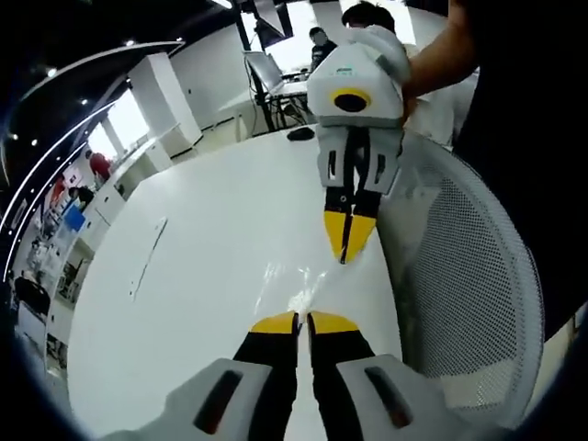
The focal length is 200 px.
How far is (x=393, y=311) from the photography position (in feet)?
0.775

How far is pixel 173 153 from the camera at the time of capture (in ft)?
9.219

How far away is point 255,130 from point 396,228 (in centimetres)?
222.8

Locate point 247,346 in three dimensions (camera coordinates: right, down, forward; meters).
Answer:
(-0.023, 0.054, 0.070)

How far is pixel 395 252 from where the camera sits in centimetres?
31.1

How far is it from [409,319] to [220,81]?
4.355m

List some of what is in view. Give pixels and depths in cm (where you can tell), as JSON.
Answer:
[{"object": "clear plastic zip bag", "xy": [296, 291]}, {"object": "white table", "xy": [184, 303], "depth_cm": 31.6}, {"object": "white mesh chair", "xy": [459, 276]}]

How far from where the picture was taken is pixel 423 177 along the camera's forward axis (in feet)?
0.881

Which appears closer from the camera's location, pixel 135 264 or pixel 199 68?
pixel 135 264

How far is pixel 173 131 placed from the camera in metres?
2.528

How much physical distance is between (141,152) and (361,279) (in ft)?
9.289

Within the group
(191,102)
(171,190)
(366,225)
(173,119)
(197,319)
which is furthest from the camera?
(191,102)

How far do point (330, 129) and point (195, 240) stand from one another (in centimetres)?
40.6

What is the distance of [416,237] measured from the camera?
0.912 feet

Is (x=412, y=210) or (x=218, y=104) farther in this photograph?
(x=218, y=104)

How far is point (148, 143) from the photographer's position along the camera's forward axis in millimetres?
2170

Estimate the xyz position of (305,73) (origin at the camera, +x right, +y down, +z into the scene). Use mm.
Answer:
(43, -1174, 1217)

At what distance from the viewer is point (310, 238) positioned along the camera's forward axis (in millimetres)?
359
